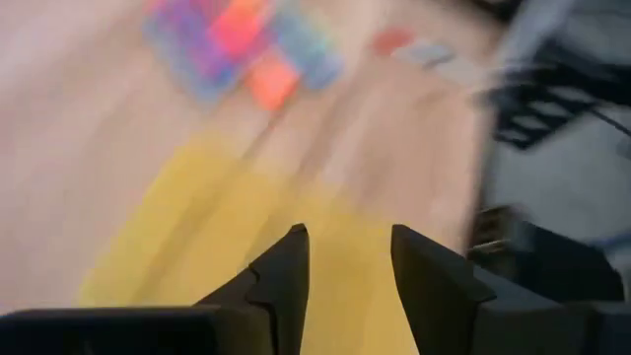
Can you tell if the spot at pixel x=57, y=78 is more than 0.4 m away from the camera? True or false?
false

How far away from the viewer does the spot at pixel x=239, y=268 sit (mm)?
~247 mm

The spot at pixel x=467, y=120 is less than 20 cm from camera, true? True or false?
false

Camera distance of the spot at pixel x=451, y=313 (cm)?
~6.7 cm

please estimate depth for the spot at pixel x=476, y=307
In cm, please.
~5.8 cm

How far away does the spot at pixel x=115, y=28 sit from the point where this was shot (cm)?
~30.6 cm

